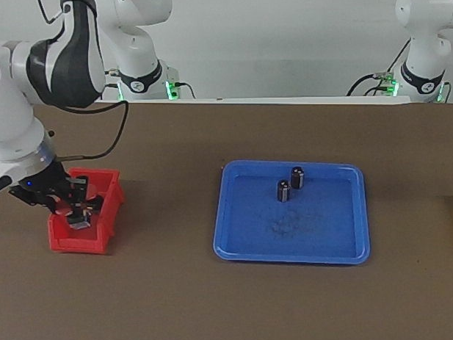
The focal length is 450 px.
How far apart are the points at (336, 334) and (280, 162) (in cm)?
42.1
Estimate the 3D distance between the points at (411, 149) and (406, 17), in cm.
33.1
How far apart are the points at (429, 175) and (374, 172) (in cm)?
13.4
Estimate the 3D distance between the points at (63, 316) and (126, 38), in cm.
71.3
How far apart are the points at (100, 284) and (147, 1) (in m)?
0.670
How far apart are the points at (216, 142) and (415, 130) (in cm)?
52.5
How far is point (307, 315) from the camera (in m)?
0.900
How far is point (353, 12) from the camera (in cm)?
172.7
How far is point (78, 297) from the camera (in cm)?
91.1
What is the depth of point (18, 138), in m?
0.654
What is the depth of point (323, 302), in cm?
91.8
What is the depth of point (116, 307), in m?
0.901
